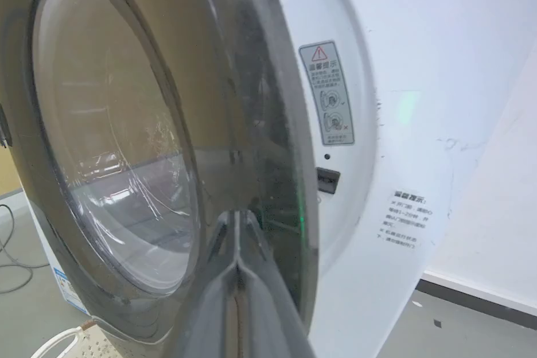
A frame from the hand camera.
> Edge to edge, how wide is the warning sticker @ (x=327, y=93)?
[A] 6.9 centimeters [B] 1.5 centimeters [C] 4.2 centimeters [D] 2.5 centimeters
D
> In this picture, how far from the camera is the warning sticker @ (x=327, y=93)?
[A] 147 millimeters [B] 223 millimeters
B
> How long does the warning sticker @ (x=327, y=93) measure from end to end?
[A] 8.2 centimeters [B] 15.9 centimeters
A
